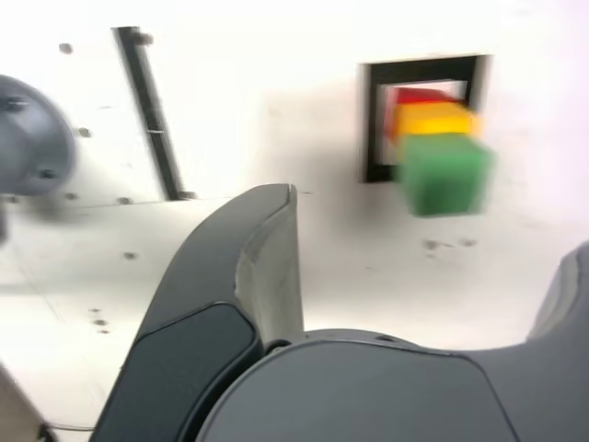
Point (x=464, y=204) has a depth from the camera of 22.1 cm.
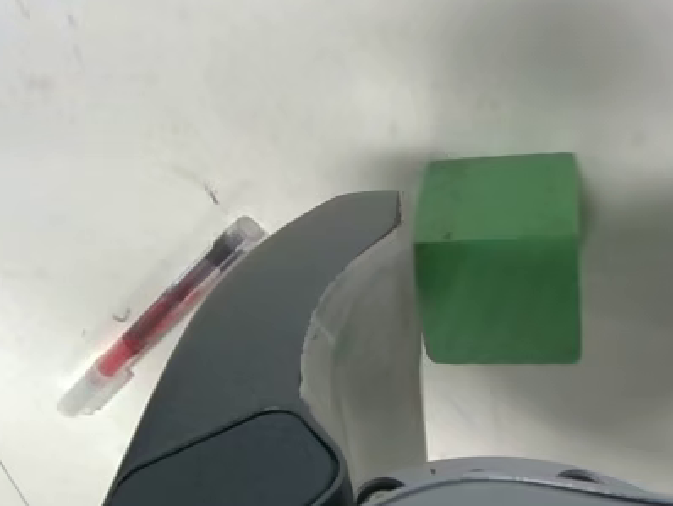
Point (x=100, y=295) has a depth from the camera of 25.4 cm.
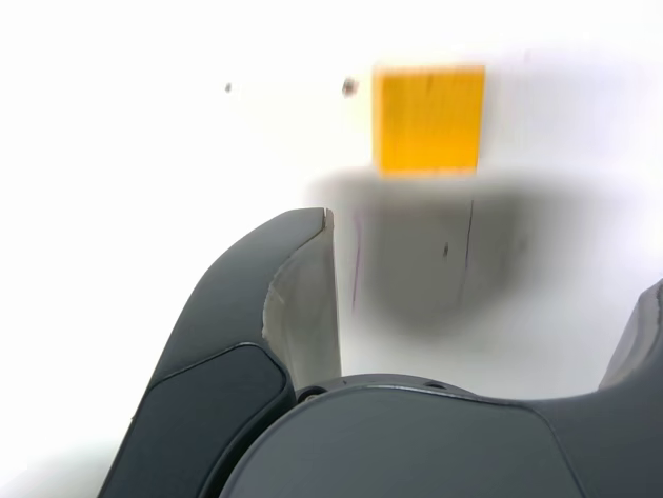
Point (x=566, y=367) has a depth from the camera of 26.4 cm.
